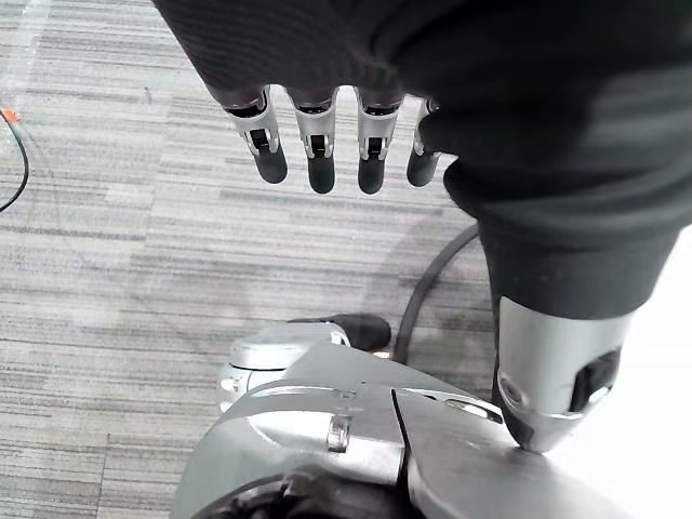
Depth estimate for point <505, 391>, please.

about 3.6 in

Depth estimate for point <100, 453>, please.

about 20.7 in

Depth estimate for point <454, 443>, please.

about 4.1 in

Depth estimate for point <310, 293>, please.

about 22.2 in

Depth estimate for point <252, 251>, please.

about 22.7 in

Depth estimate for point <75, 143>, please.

about 23.7 in

